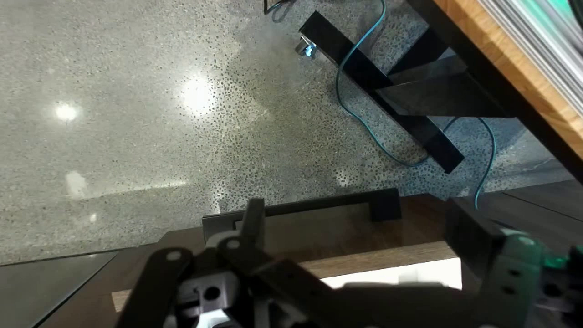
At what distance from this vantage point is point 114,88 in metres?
1.038

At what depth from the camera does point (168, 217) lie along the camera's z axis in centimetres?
110.8

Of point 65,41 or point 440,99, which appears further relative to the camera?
point 65,41

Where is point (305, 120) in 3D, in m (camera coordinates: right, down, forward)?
(0.040, -0.148, 1.084)

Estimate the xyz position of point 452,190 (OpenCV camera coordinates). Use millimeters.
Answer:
(548, 85, 1156)

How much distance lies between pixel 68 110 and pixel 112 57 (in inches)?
8.59

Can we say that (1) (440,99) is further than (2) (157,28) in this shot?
No

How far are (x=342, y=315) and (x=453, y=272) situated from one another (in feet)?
0.969

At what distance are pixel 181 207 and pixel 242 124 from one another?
13.51 inches

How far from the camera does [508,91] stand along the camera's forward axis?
40.5cm

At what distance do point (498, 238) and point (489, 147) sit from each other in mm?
1168

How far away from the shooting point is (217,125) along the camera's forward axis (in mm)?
1070

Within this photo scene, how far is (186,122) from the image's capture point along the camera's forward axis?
1063 mm

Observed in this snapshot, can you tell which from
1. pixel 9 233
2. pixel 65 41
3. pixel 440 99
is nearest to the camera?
pixel 440 99

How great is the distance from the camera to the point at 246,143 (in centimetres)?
108.5

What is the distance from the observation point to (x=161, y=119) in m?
1.058

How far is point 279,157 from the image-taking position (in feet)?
3.608

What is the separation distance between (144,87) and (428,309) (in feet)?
3.656

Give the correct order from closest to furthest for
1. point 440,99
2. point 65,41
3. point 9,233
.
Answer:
point 440,99 → point 65,41 → point 9,233

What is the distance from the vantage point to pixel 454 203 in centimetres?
15.2

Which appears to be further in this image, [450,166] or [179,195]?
[179,195]

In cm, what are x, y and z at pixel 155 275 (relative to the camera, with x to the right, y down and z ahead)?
(-4.0, 3.2, 9.7)

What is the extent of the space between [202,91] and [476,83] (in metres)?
0.806
